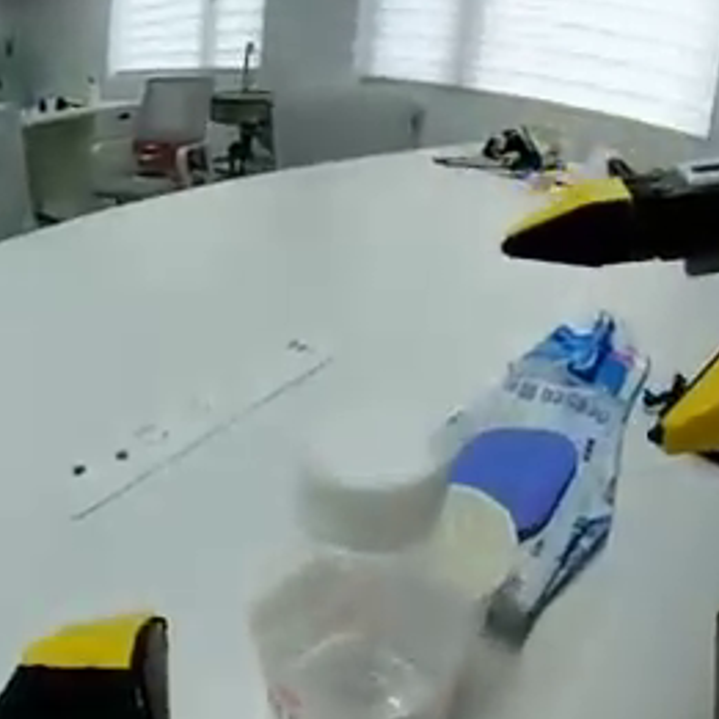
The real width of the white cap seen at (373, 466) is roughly 2.9 cm.
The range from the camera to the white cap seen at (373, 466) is 11.1 cm.
